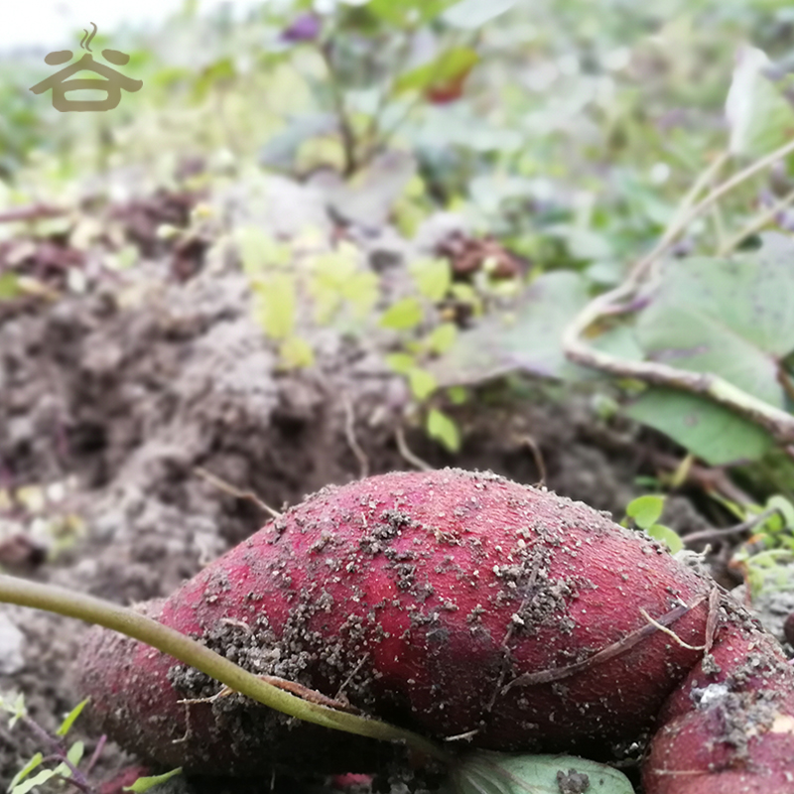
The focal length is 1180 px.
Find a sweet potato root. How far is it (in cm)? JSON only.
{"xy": [418, 628], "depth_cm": 30.7}
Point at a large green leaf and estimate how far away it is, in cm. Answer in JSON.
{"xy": [519, 335], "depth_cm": 49.2}
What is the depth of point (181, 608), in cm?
33.5
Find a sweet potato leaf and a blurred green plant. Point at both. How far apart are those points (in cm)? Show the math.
Sweet potato leaf: at (701, 426), depth ≈ 42.2 cm
Blurred green plant: at (650, 520), depth ≈ 35.4 cm
Offset in the image plane ≈ 4.2 cm
Depth offset = 42.2 − 35.4 = 6.8 cm
Distance = √(offset in the image plane² + depth offset²) = √(4.2² + 6.8²) = 8.0 cm
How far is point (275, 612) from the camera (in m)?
0.320
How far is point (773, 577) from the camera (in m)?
0.365
